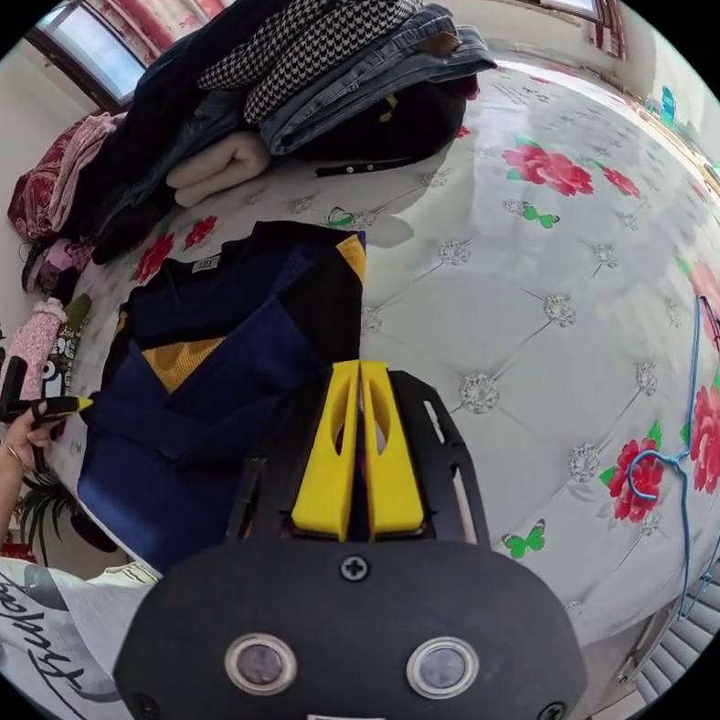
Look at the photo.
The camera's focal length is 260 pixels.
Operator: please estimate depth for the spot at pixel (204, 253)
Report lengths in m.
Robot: It's roughly 0.349 meters from the lens.
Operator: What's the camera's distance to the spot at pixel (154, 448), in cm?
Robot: Depth: 23.3 centimeters.
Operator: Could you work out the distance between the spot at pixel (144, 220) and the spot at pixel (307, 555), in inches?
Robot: That's roughly 30.4 inches.
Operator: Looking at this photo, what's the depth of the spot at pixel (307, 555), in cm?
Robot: Estimated at 4.4 centimeters.
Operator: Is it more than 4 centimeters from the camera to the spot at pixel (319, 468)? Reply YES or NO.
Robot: YES
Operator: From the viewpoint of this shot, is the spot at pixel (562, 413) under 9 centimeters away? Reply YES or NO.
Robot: NO
